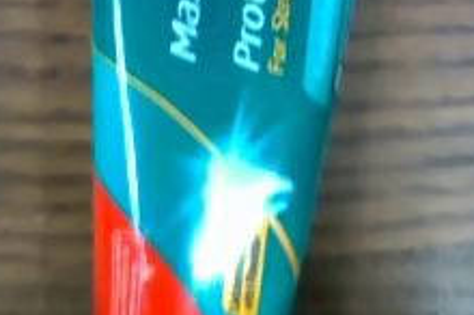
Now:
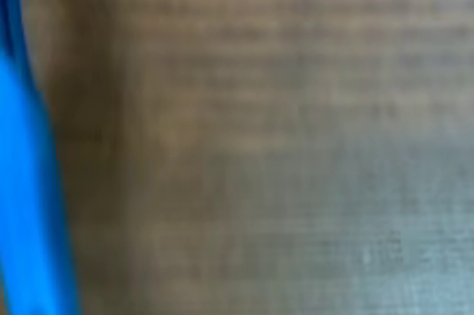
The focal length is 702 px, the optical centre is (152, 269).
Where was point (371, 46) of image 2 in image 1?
[74, 162]
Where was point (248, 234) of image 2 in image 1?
out of view
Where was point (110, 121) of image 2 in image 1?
out of view
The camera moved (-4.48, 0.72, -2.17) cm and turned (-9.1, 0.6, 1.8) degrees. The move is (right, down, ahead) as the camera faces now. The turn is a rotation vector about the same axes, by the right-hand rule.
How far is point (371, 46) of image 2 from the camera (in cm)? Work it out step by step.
Match in image 1: (74, 162)
Lens distortion: small
Corrected for the turn = (74, 162) rotated by (9.1, -0.6, -1.8) degrees = (58, 47)
Parallax in x = 58 - 371 = -313 px
Pixels from centre = 58 - 152 = -94 px
Depth = (focal length · move right - pixels from centre · move ahead) / parallax = (702 · (-4.48) - (-94) · (-2.17)) / (-313) = (-3144.96 - 203.98) / (-313) = -3348.94 / (-313) = 10.7 cm
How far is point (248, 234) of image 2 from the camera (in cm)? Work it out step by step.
Match in image 1: out of view, so can't triangulate
Depth by eye ≈ 12.1 cm
